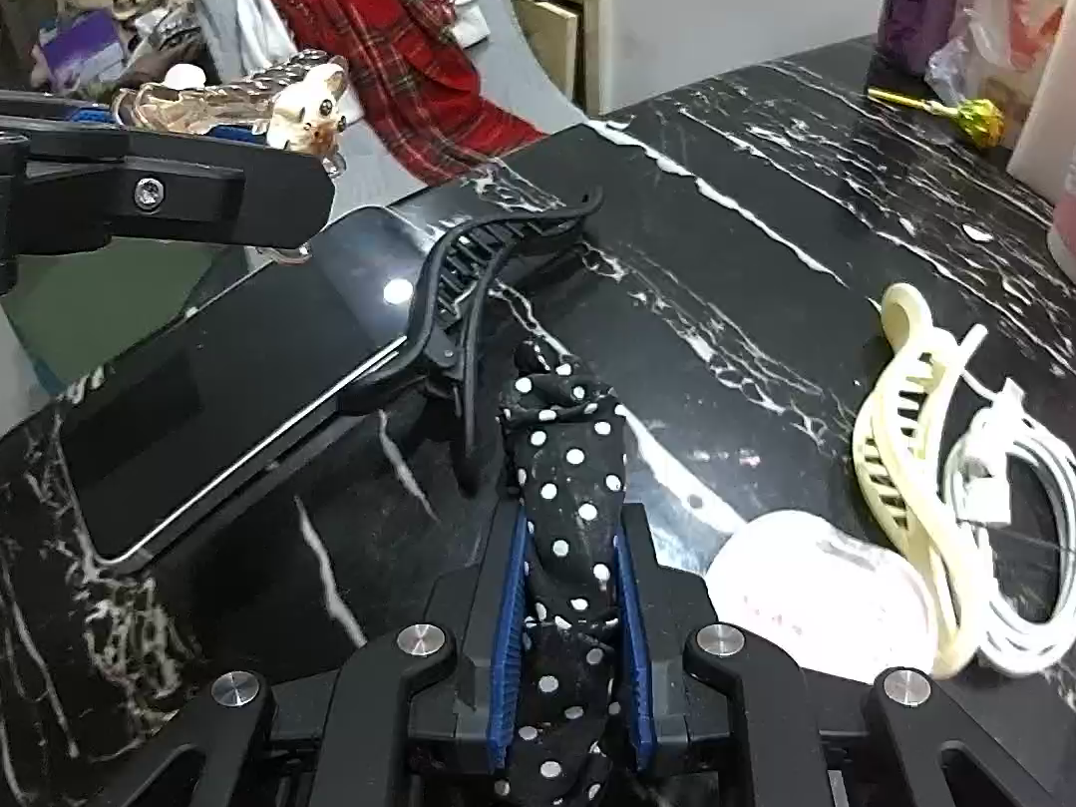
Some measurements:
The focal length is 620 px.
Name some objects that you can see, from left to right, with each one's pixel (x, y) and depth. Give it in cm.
black smartphone: [183, 419], 15.4 cm
yellow lollipop: [981, 121], 25.0 cm

